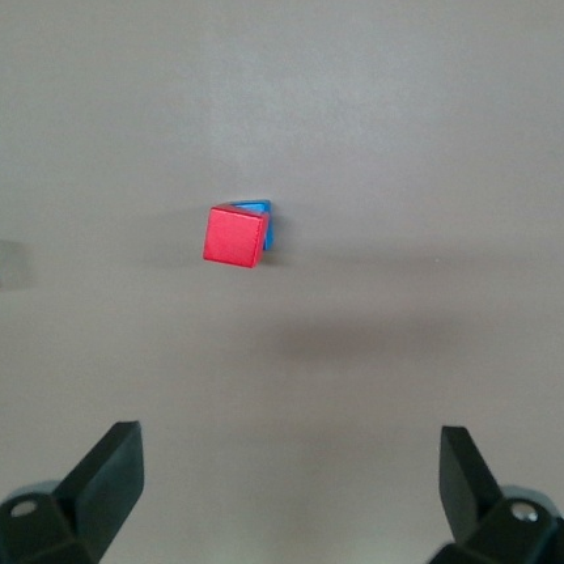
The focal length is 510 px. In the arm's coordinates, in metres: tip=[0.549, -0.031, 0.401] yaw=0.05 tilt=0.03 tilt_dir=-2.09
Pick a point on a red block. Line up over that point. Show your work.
Red block: at (234, 234)
Going straight down, the gripper lands at: (321, 255)
Error right in the picture ≈ -0.075 m
Error up in the picture ≈ 0.035 m
Picture right, in the arm's axes = (cos(yaw), sin(yaw)) = (cos(0.05), sin(0.05)) = (0.999, 0.050)
Picture up, in the arm's axes = (-sin(yaw), cos(yaw)) = (-0.050, 0.999)
Move = error right × picture right + error up × picture up = -0.075 × (0.999, 0.050) + 0.035 × (-0.050, 0.999) = (-0.077, 0.031) m
Target = tip + move = (0.549, -0.031) + (-0.077, 0.031) = (0.472, 0.000) m
Distance to move = √((-0.077)² + 0.031²) = 0.083 m
Lined up already (within 0.02 m)? 0.083 ≥ 0.02, so no
